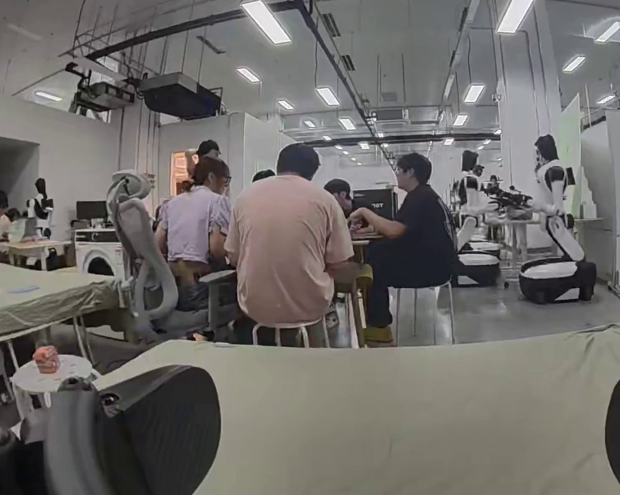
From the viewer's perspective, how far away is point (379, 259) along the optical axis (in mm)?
2171

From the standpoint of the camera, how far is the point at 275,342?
1.66 metres

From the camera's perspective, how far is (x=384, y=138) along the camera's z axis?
8.17m

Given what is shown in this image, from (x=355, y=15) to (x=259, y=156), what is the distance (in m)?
3.55

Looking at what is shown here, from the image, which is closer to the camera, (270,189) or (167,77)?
(270,189)

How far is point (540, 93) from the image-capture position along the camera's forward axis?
4725 millimetres

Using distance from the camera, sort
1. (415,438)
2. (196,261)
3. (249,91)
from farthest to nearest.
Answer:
(249,91), (196,261), (415,438)

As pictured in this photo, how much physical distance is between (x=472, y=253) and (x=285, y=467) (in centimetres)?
379.6

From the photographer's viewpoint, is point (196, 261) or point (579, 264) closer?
point (196, 261)

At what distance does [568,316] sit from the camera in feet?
7.26

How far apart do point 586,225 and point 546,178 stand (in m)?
1.13

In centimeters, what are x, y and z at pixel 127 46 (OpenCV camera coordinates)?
(-308.1, -290.9, 460.1)

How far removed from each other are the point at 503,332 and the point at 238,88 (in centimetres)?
774.5

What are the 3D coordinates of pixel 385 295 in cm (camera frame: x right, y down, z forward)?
(50.3, 33.4, 235.9)

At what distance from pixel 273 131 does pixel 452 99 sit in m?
4.29

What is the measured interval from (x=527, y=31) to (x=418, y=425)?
680.0cm

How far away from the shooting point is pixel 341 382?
91.3 centimetres

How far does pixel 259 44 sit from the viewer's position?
7.17m

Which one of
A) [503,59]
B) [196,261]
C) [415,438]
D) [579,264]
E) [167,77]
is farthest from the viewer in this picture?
[167,77]

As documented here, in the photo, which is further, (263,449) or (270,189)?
(270,189)

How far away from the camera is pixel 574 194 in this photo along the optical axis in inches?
109.64

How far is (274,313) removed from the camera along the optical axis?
1522 mm

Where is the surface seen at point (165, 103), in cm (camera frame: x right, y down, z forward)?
(-300.5, -266.8, 638.9)
